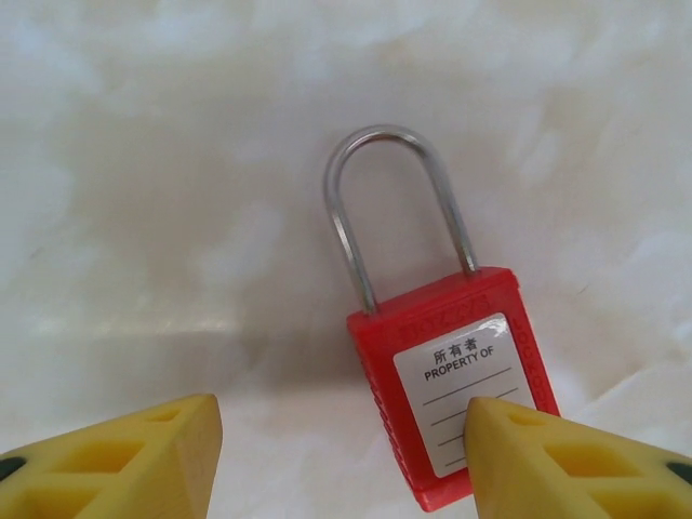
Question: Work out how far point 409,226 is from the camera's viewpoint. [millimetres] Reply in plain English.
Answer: Measured from the camera, point 409,226 is 110 millimeters away.

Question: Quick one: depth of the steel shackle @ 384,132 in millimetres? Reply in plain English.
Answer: The picture puts the steel shackle @ 384,132 at a depth of 108 millimeters.

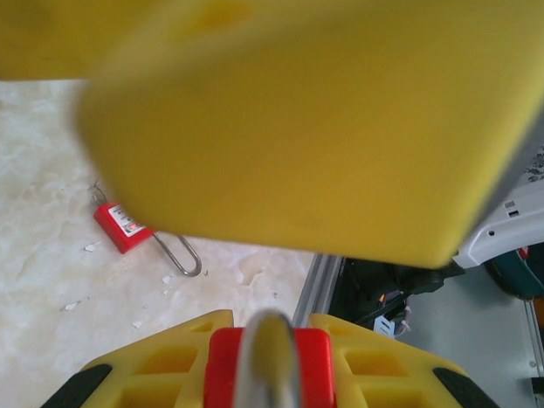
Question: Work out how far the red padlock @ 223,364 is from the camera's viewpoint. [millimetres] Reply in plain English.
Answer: Measured from the camera, the red padlock @ 223,364 is 55 millimeters away.

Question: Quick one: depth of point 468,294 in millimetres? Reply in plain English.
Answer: The picture puts point 468,294 at a depth of 659 millimeters.

